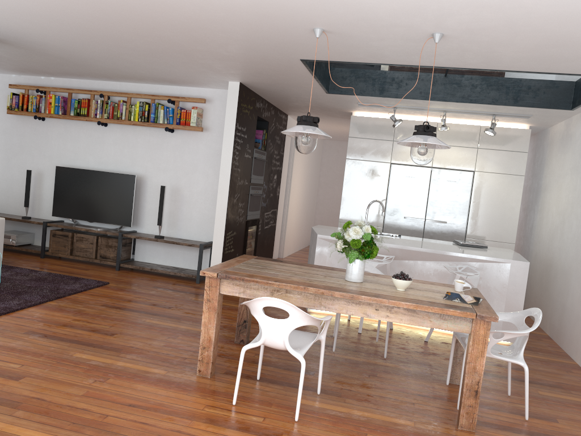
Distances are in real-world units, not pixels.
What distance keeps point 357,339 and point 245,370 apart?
1.43m

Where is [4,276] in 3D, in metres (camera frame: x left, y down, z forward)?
(3.16, 0.65, 5.55)

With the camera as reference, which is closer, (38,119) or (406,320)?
(406,320)

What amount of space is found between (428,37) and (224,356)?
2.79 m

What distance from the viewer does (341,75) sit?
5.97 meters

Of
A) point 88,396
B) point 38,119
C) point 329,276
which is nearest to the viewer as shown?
point 88,396

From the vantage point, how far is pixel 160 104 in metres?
6.61

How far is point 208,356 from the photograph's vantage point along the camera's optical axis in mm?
3437

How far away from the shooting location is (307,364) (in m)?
3.92

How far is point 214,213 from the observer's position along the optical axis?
6.67 m

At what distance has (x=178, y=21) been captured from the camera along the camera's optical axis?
3.81m

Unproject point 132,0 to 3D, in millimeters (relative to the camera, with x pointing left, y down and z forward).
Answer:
(1082, -1490, 3445)

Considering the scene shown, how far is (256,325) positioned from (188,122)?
9.85ft

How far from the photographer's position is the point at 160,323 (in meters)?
4.55

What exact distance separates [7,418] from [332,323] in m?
3.18

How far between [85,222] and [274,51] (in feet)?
13.7

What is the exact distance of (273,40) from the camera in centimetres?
405

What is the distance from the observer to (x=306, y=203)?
10802 mm

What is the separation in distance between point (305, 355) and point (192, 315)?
4.46 feet

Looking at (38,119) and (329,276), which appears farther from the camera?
(38,119)

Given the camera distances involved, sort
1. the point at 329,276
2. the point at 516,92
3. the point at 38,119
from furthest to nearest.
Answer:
the point at 38,119 → the point at 516,92 → the point at 329,276

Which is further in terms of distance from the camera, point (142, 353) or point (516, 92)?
point (516, 92)

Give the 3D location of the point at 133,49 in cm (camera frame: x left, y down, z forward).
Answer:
(153, -164, 487)
